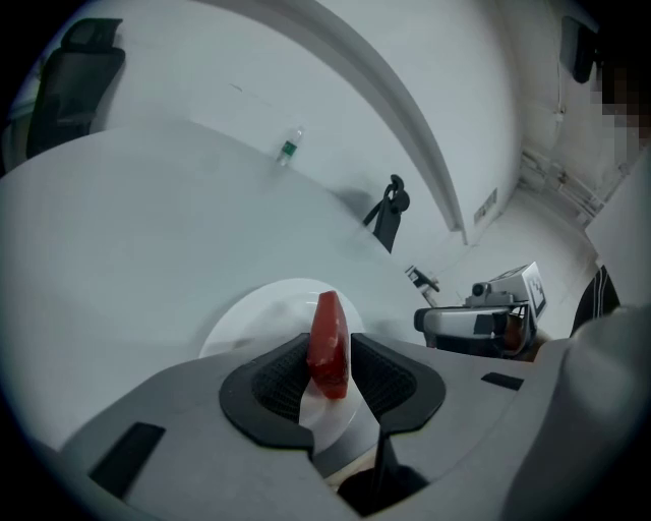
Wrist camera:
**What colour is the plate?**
The plate is white.

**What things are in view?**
Gripper, red object, plate, table, bottle, office chair

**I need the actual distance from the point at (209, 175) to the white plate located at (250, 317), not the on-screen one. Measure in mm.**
280 mm

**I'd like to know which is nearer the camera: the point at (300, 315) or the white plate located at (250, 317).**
the white plate located at (250, 317)

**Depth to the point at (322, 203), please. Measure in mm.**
562 mm

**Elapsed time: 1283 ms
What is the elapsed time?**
The elapsed time is 1283 ms.

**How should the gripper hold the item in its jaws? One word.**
Gently

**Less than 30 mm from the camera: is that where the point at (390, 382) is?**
nope

